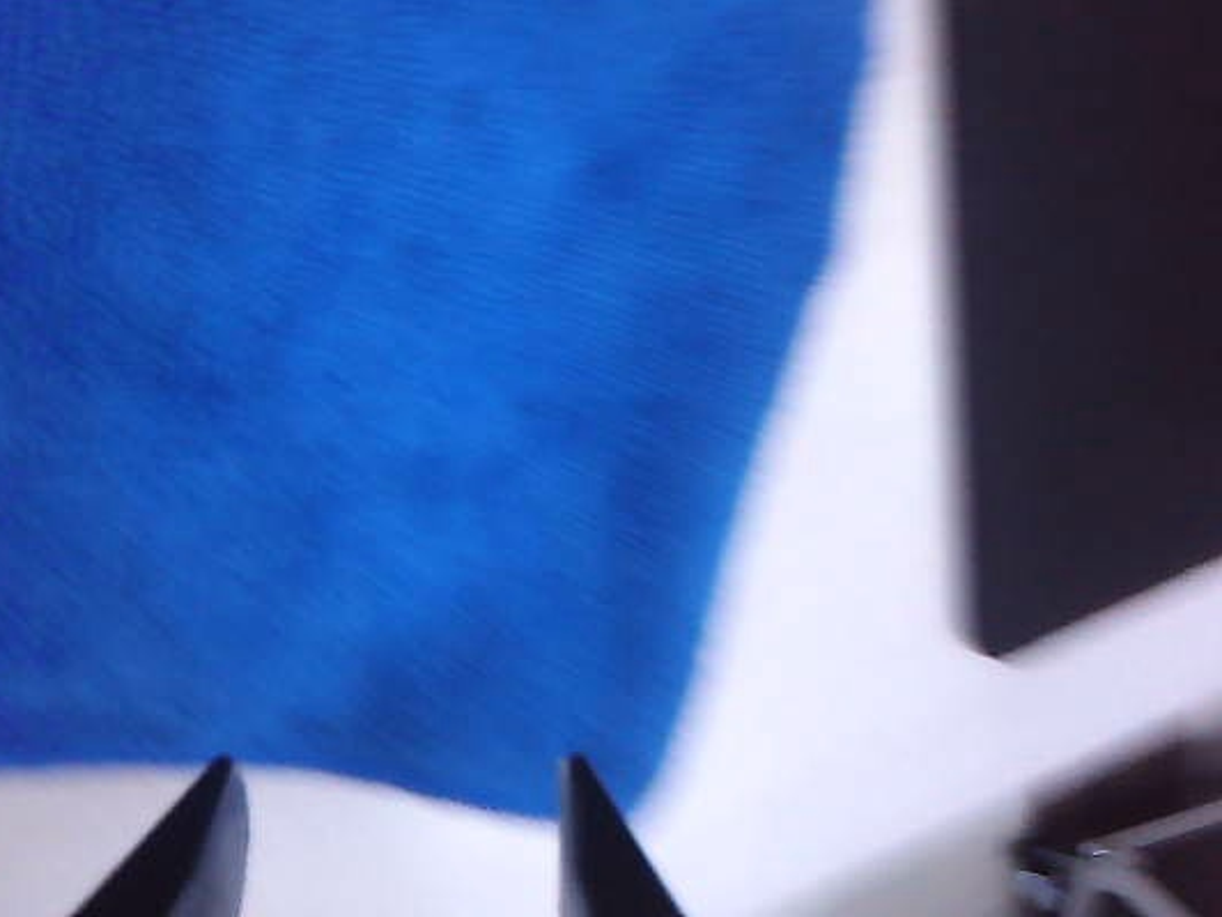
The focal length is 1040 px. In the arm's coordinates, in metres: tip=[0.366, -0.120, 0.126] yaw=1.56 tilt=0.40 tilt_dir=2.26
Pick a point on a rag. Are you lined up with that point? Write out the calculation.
Rag: pixel (281, 272)
Spot straight below the gripper: (300, 445)
Error right in the picture ≈ -0.002 m
Error up in the picture ≈ 0.029 m
Picture right, in the arm's axes = (cos(yaw), sin(yaw)) = (cos(1.56), sin(1.56)) = (0.011, 1.000)
Picture up, in the arm's axes = (-sin(yaw), cos(yaw)) = (-1.000, 0.011)
Move = error right * picture right + error up * picture up = -0.002 * (0.011, 1.000) + 0.029 * (-1.000, 0.011) = (-0.029, -0.002) m
Target = tip + move = (0.366, -0.120) + (-0.029, -0.002) = (0.337, -0.122) m
Distance to move = sqrt((-0.029)^2 + (-0.002)^2) = 0.029 m
Lined up (within 0.02 m)? 0.029 >= 0.02, so no
